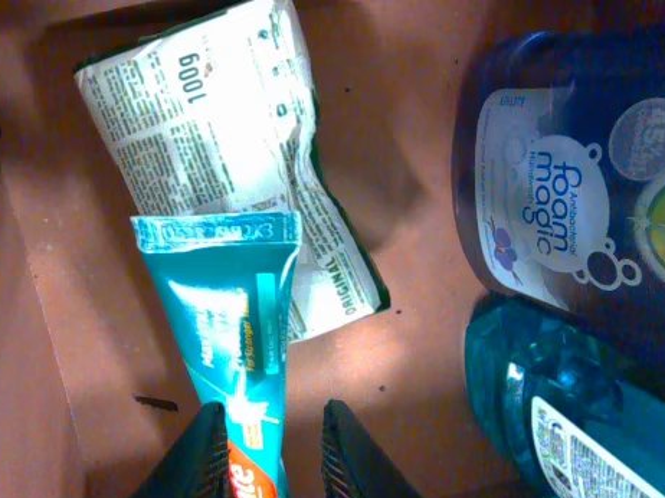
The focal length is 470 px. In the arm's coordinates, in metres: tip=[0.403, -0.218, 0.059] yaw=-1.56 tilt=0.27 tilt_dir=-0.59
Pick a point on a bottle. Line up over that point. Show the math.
Bottle: at (596, 136)
Where the gripper would land: (264, 386)
Gap right in the image: about 0.068 m
Gap up in the image: about 0.058 m
Image right, in the arm's axes = (cos(yaw), sin(yaw)) = (cos(-1.56), sin(-1.56)) = (0.011, -1.000)
Image up, in the arm's axes = (-sin(yaw), cos(yaw)) = (1.000, 0.011)
Move = gap right * image right + gap up * image up = 0.068 * (0.011, -1.000) + 0.058 * (1.000, 0.011) = (0.059, -0.067) m
New position = tip + move = (0.403, -0.218) + (0.059, -0.067) = (0.462, -0.285) m
Distance to move = sqrt(0.059^2 + (-0.067)^2) = 0.089 m
Already lined up (within 0.02 m)? 0.089 >= 0.02, so no
